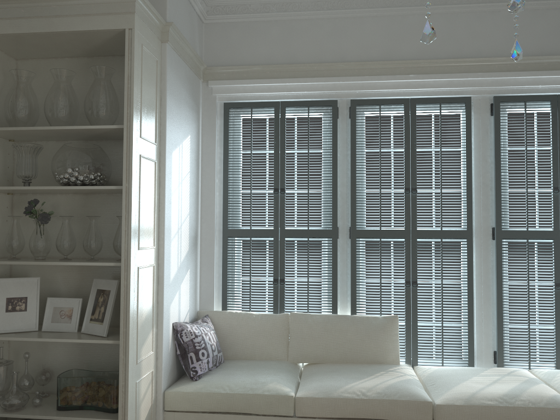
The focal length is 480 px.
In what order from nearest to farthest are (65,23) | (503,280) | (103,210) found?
(65,23), (103,210), (503,280)

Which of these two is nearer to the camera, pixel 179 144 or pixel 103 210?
pixel 103 210

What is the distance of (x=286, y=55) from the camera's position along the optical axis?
12.1 feet

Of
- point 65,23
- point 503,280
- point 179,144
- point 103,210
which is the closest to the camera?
point 65,23

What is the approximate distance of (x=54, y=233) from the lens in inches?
117

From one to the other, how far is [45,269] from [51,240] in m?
0.24

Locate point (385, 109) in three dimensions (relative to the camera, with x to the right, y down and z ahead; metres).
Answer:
(0.79, -0.75, 3.63)

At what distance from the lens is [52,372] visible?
293cm

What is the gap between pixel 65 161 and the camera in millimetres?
2625

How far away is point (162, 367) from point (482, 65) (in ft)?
9.84

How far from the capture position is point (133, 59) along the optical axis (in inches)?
100

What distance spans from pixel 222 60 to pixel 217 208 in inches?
44.8

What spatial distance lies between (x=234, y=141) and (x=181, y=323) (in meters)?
1.43

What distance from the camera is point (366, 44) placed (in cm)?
362

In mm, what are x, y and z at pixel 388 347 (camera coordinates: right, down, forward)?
(751, 951, 3354)

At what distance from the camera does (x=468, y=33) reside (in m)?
3.54

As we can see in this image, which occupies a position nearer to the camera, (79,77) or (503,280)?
(79,77)

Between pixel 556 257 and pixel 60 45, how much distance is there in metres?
3.50

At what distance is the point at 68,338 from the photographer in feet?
8.49

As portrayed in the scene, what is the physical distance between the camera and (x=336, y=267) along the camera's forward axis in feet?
11.7

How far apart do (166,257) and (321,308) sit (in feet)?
4.10

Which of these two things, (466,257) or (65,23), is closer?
(65,23)

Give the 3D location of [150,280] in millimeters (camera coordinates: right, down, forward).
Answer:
(-743, 402, 2774)
